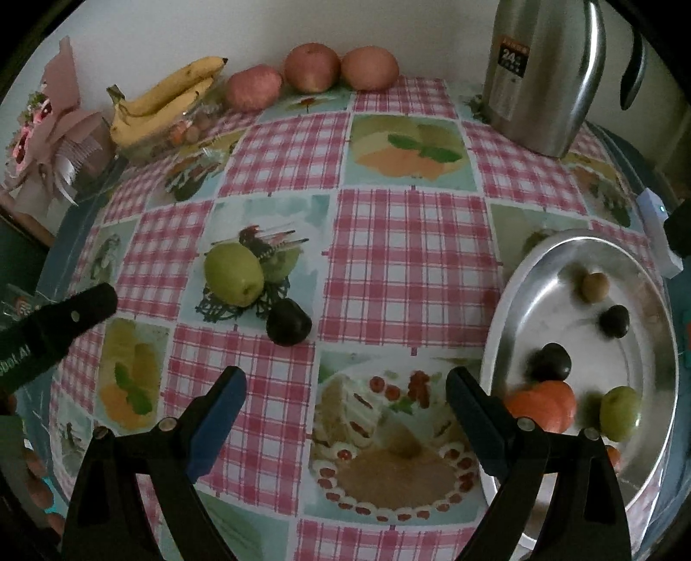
By my estimate, point (457,337) is 6 inches from the camera.
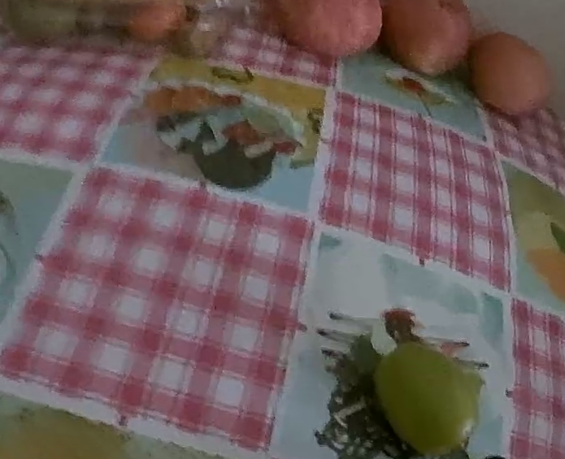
By my estimate, point (117,251) is 9 inches from the camera.
